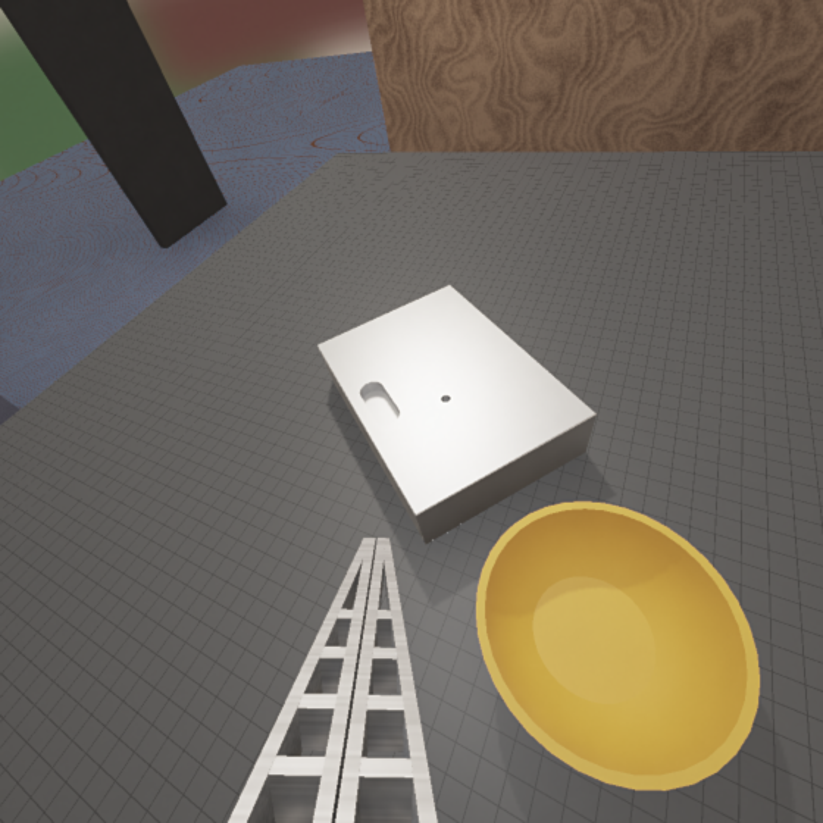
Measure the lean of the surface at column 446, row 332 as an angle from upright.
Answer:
90 deg
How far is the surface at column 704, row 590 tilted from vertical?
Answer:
20 deg
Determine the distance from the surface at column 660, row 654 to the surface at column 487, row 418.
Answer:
0.109 m
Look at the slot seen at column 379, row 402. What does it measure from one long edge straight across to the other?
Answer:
0.013 m
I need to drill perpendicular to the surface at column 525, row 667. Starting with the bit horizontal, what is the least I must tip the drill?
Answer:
43 deg
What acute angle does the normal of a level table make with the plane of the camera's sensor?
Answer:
50 deg
